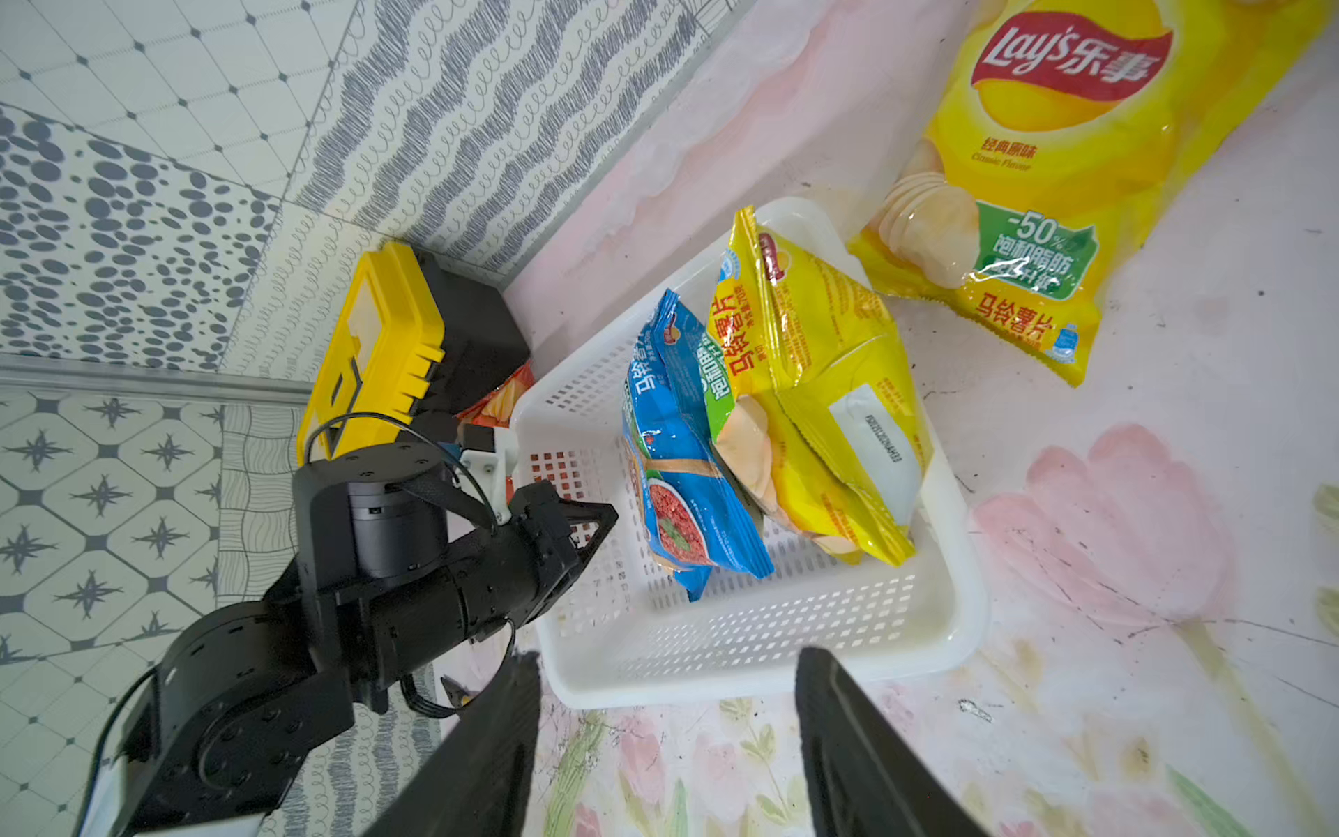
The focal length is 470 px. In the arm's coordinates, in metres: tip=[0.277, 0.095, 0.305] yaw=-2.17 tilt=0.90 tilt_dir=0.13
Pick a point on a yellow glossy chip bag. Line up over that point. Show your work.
Yellow glossy chip bag: at (1099, 94)
Going straight down, the gripper lands at: (947, 549)
Error right in the picture: about 0.096 m
Error up in the picture: about 0.217 m
Picture right, in the arm's axes = (cos(yaw), sin(yaw)) = (cos(-2.17), sin(-2.17)) = (-0.564, -0.826)
Picture up, in the arm's axes = (-sin(yaw), cos(yaw)) = (0.826, -0.564)
Move = error right * picture right + error up * picture up = 0.096 * (-0.564, -0.826) + 0.217 * (0.826, -0.564) = (0.125, -0.202) m
Goal = tip + move = (0.277, 0.095) + (0.125, -0.202) = (0.402, -0.107) m
Length of the move = sqrt(0.125^2 + (-0.202)^2) = 0.238 m
Already lined up (within 0.02 m)? 0.238 >= 0.02, so no
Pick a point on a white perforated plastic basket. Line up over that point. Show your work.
White perforated plastic basket: at (634, 646)
Going straight down, the gripper lands at: (947, 549)
Error right in the picture: about -0.249 m
Error up in the picture: about -0.096 m
Picture right, in the arm's axes = (cos(yaw), sin(yaw)) = (cos(-2.17), sin(-2.17)) = (-0.564, -0.826)
Picture up, in the arm's axes = (-sin(yaw), cos(yaw)) = (0.826, -0.564)
Move = error right * picture right + error up * picture up = -0.249 * (-0.564, -0.826) + (-0.096) * (0.826, -0.564) = (0.061, 0.260) m
Goal = tip + move = (0.277, 0.095) + (0.061, 0.260) = (0.338, 0.355) m
Length of the move = sqrt(0.061^2 + 0.260^2) = 0.267 m
Already lined up (within 0.02 m)? 0.267 >= 0.02, so no
